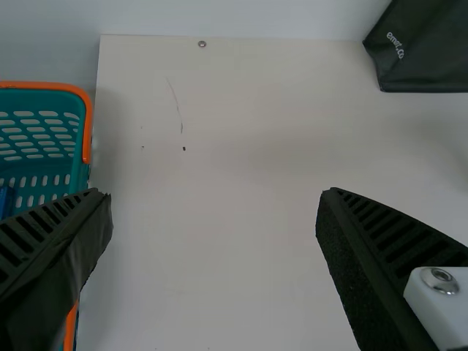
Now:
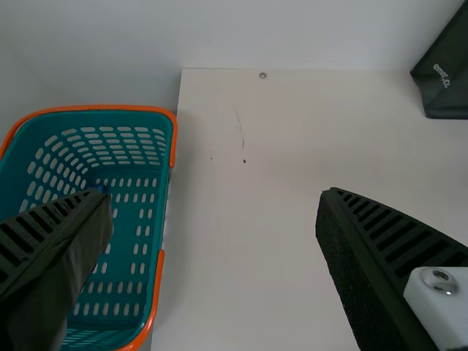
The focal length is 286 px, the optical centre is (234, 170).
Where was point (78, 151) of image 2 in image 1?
out of view
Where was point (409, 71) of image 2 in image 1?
[362, 40]
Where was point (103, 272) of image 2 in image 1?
hidden
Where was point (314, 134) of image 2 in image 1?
[264, 112]
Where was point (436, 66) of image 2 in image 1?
[389, 34]
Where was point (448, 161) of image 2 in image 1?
[404, 137]
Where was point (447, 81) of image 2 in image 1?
[401, 51]
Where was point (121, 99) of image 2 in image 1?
[25, 75]
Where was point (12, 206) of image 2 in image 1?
out of view
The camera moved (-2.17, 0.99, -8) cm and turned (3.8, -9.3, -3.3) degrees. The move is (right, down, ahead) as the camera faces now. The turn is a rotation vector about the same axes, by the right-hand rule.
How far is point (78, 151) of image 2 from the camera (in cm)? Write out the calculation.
Same point in image 1: out of view, so can't triangulate
Estimated depth ≈ 57.1 cm
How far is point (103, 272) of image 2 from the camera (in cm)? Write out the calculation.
Same point in image 1: hidden, so can't triangulate
Estimated depth ≈ 54.7 cm
